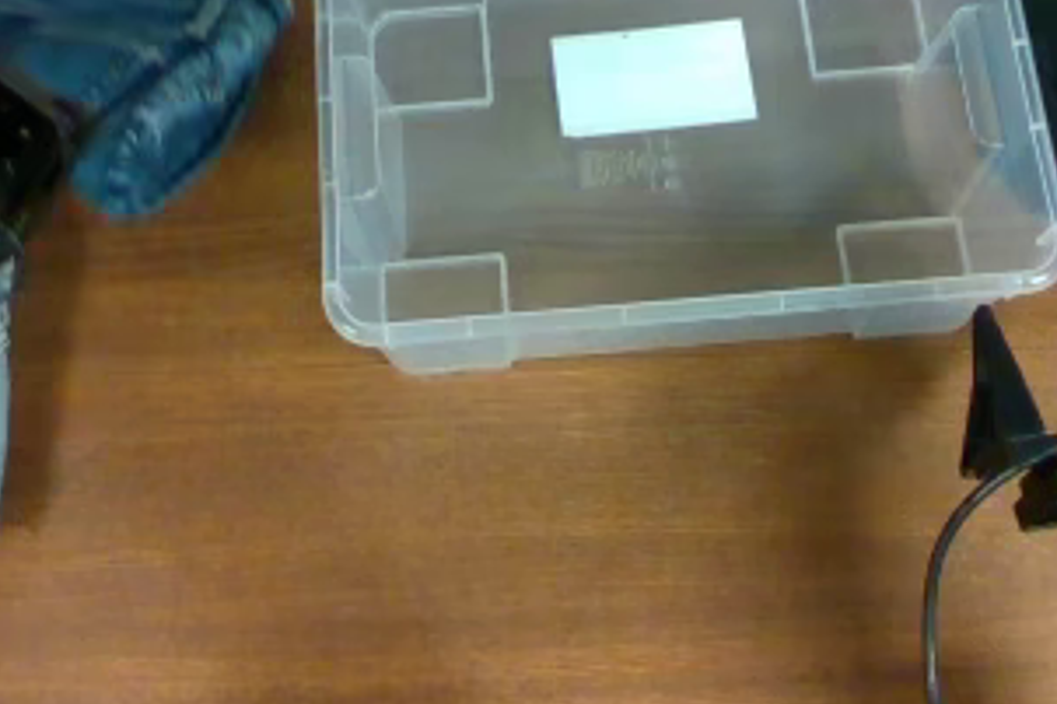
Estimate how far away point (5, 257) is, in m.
0.78
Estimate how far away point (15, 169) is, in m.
0.75
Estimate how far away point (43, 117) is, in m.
0.74
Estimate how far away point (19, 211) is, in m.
0.76
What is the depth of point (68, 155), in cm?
76.9
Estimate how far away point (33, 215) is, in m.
0.77
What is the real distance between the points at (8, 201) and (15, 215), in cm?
1.0
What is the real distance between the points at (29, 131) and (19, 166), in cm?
1.9
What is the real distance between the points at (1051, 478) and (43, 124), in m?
0.48
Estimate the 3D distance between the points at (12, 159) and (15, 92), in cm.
3.2
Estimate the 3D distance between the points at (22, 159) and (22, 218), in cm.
3.3
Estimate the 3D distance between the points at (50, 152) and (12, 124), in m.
0.02
